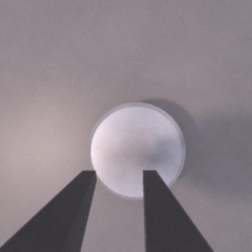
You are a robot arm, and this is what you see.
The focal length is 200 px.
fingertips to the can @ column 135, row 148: 6.6cm
